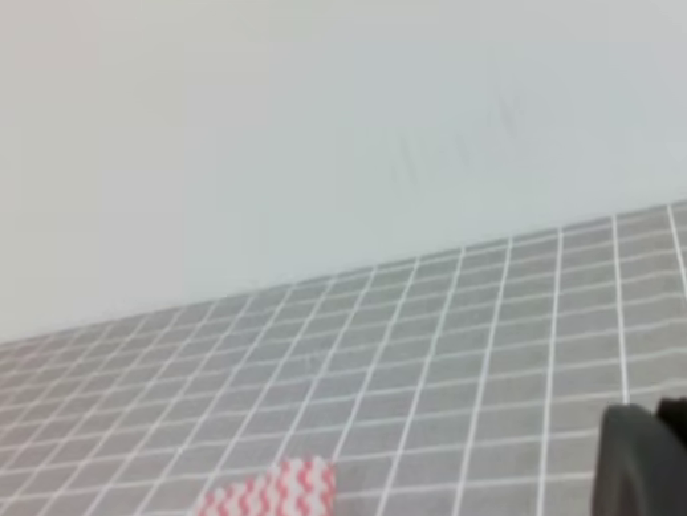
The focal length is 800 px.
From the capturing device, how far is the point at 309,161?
2.730 ft

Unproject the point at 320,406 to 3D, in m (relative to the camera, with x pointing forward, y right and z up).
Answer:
(0.615, -0.018, -0.114)

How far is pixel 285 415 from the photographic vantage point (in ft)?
2.032

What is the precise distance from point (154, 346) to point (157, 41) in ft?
1.019

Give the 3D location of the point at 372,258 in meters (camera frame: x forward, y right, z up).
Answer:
(0.858, 0.030, 0.000)

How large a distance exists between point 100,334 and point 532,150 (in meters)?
0.529

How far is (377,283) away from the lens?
0.809 m

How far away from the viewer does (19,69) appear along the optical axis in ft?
2.871

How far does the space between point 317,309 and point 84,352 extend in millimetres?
294

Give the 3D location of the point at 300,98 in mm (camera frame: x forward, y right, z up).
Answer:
(806, -43, 157)

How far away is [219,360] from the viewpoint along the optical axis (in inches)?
29.99

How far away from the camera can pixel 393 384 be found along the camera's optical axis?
0.609m

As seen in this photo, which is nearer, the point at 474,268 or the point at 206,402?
the point at 206,402

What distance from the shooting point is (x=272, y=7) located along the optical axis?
77.5 cm

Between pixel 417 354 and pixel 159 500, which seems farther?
pixel 417 354

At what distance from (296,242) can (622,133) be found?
34.5 cm

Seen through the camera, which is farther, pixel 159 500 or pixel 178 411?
pixel 178 411

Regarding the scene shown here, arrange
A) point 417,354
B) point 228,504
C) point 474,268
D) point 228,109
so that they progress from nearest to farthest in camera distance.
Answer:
point 228,504, point 417,354, point 474,268, point 228,109

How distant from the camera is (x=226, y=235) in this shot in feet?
2.941

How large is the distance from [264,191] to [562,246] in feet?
1.031

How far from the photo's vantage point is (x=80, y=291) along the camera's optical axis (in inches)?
38.68

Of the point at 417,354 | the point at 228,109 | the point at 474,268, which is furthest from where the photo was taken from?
the point at 228,109

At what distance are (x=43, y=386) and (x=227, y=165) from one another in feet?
0.998
